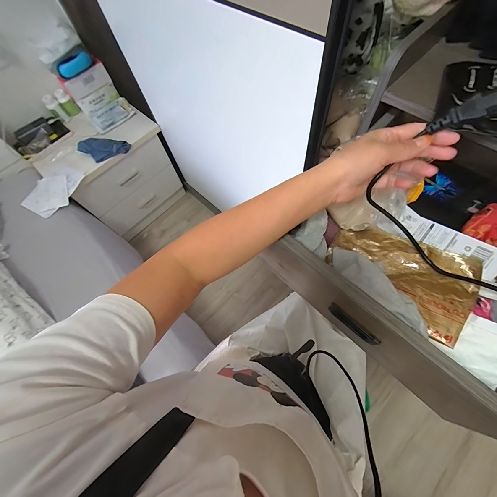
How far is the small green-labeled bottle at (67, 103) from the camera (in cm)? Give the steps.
Edge pixels: (55, 90), (77, 115)
Physical span ≈ 14.5 cm
Span in pixels = √((77 − 55)² + (115 − 90)²) = 33 px
Focal length ≈ 240 px
Distance = focal length × physical span ÷ span in pixels = 240 × 14.5 ÷ 33 = 105.5 cm
